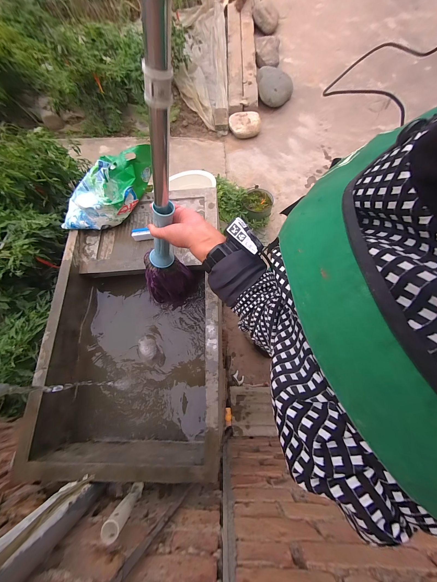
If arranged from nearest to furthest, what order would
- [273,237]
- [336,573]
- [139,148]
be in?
[336,573] → [139,148] → [273,237]

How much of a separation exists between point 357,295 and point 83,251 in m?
0.873

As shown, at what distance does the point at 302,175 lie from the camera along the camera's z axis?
1706 mm

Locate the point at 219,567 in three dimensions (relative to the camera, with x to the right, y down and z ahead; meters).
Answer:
(0.001, 0.498, 0.396)

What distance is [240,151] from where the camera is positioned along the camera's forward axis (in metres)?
1.760

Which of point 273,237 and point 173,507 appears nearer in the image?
point 173,507

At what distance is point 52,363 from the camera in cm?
63.3

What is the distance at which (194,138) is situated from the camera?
177.4 centimetres

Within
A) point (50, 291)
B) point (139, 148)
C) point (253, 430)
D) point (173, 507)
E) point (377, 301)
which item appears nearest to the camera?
point (377, 301)

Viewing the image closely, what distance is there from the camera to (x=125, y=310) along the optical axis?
769 millimetres

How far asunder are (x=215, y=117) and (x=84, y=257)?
181.2cm

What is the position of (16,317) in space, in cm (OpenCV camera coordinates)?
(-105.0, 13.0, 106.2)

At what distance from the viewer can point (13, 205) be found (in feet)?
3.863

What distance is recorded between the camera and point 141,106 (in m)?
1.608

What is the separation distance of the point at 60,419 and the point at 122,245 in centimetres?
58.8

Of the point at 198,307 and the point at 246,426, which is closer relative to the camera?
the point at 198,307

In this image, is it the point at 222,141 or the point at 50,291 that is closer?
the point at 50,291

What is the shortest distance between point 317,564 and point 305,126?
102.64 inches

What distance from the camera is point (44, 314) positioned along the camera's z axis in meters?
0.994

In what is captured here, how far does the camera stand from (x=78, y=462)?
0.535 m

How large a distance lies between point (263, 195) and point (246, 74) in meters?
1.426

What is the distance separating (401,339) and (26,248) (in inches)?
49.14

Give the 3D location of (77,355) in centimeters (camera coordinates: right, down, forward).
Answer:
(-49.3, 22.1, 72.3)
